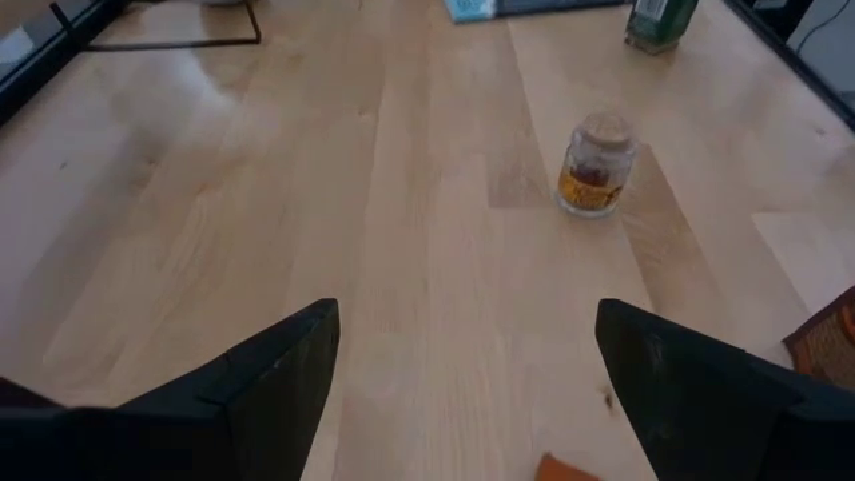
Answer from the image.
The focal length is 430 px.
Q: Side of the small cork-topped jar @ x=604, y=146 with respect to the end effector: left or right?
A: Right.
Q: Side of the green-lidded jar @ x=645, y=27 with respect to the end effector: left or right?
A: Right.
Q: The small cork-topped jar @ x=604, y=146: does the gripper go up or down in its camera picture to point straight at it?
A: Up.
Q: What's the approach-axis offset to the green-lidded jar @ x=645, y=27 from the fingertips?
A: Approx. 14.2 inches.
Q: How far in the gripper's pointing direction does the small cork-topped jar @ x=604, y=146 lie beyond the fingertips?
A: Approx. 6.2 inches.
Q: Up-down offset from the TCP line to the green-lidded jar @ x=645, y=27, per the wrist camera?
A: Up by 4.4 inches.
